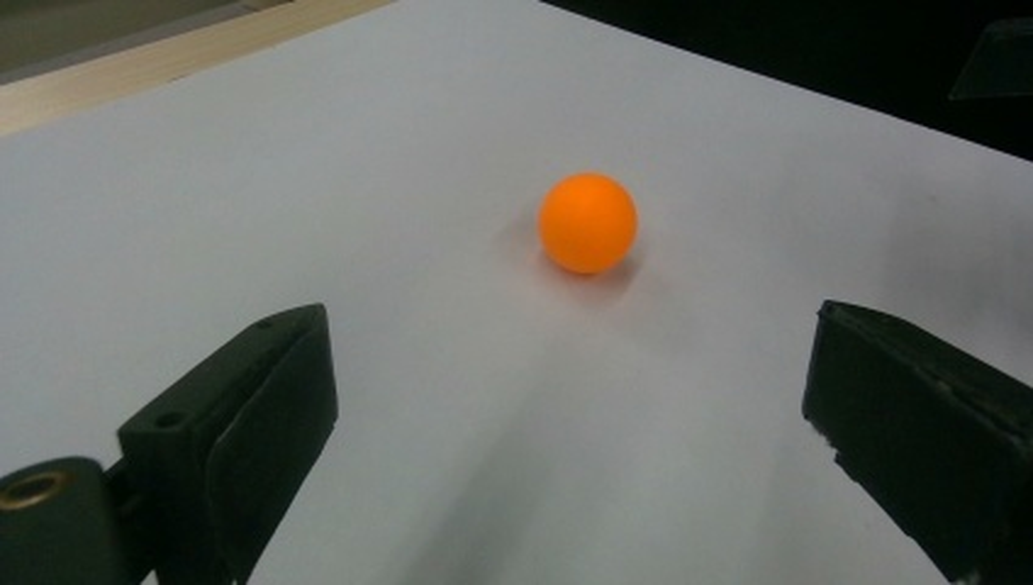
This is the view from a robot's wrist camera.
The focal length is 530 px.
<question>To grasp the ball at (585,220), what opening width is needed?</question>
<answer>Best guess: 39mm.</answer>
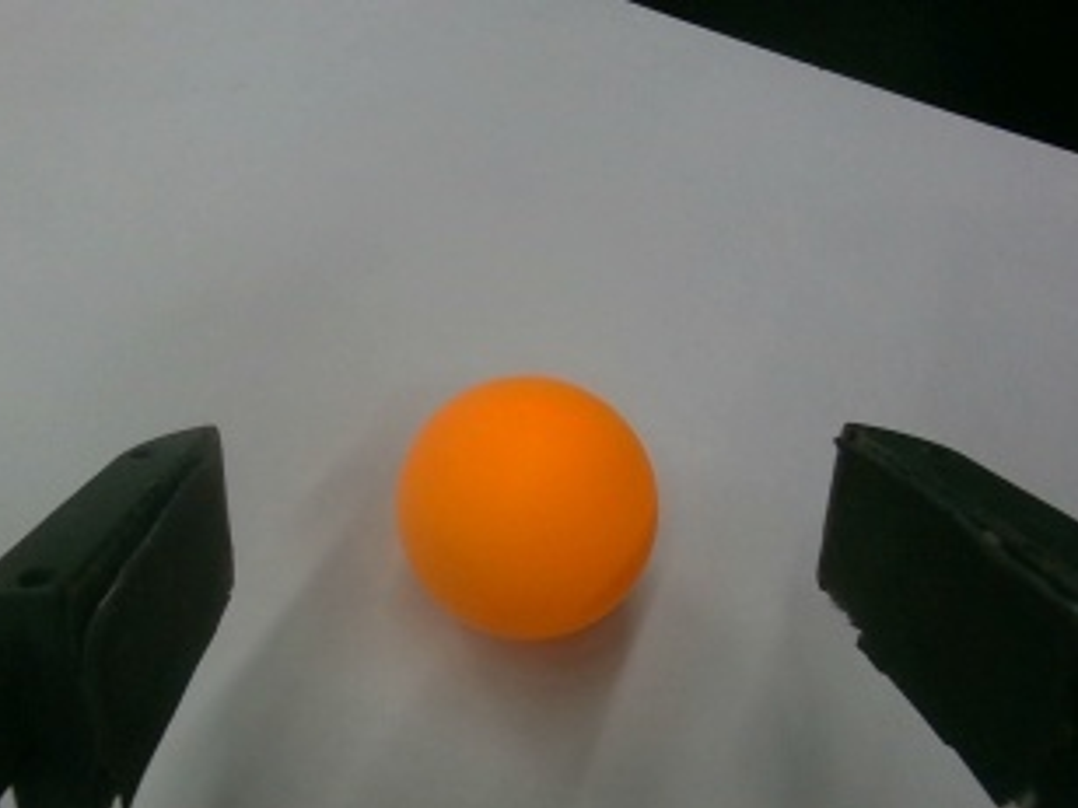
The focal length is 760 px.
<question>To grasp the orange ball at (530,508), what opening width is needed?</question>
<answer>Best guess: 37mm.</answer>
